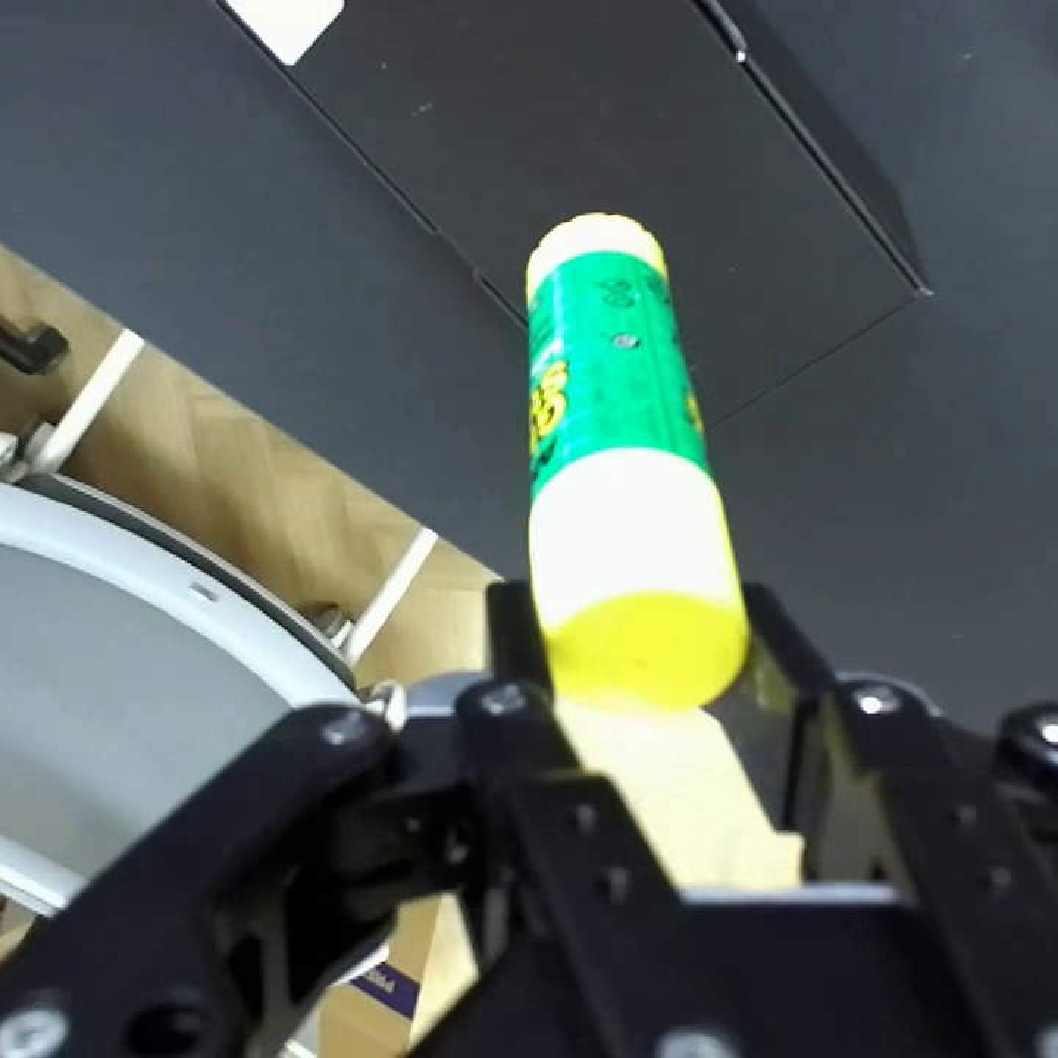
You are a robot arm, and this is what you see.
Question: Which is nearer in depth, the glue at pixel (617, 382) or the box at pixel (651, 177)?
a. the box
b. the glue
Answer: b

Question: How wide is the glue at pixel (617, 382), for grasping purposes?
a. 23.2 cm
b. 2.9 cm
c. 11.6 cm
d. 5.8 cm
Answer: b

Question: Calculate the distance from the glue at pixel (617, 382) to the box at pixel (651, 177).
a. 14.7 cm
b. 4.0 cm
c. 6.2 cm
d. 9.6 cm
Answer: a

